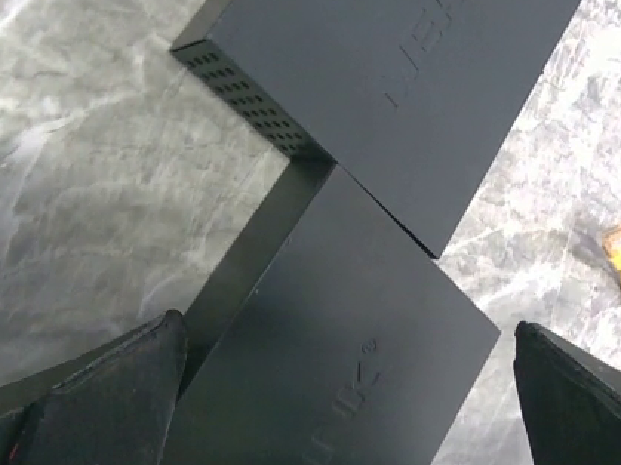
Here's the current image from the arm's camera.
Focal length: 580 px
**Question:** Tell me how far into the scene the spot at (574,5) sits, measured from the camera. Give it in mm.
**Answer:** Around 211 millimetres

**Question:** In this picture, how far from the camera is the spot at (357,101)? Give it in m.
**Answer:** Around 0.164 metres

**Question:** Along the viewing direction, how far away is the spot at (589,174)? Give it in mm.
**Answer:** Around 274 millimetres

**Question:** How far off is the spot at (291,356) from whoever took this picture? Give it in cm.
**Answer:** Around 16.4 centimetres

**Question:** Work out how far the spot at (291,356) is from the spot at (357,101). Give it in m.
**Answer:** Around 0.074 metres

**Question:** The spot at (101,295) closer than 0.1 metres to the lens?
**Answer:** No

